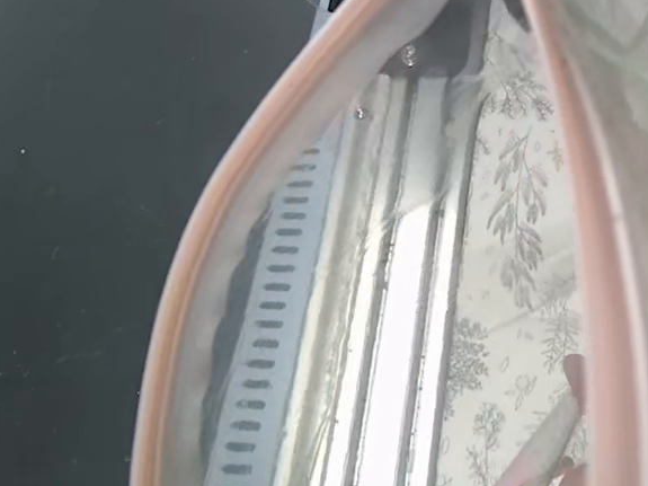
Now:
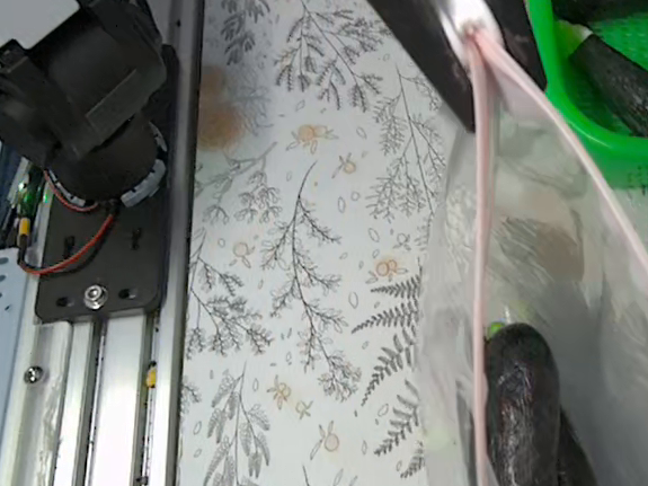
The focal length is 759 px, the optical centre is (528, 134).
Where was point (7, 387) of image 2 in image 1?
[340, 122]
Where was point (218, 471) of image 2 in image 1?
[501, 213]
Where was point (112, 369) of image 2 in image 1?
[419, 119]
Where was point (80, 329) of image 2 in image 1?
[397, 85]
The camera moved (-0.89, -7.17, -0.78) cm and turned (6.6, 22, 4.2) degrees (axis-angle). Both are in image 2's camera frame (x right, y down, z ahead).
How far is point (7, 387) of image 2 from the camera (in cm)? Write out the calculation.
In image 1: (340, 122)
Lens distortion: small, but non-square pixels can throw off triangulation
Depth ≈ 43.6 cm
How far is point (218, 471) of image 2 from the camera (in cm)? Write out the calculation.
In image 1: (501, 213)
Lens distortion: small, but non-square pixels can throw off triangulation
Depth ≈ 42.7 cm
